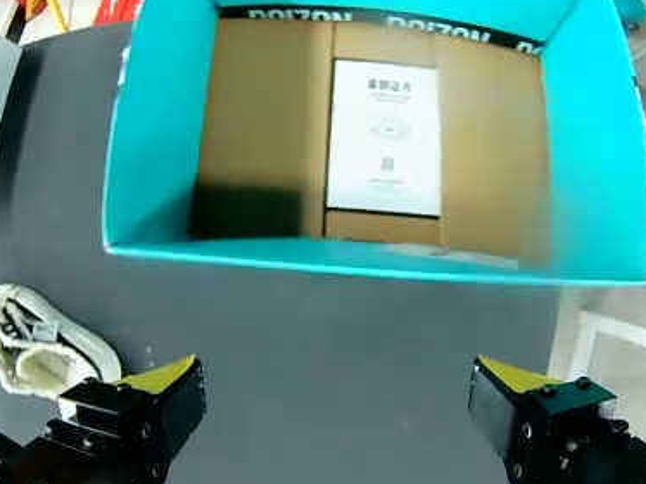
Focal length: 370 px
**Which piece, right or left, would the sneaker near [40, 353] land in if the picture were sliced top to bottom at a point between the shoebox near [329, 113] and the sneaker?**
left

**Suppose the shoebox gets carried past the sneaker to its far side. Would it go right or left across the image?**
left

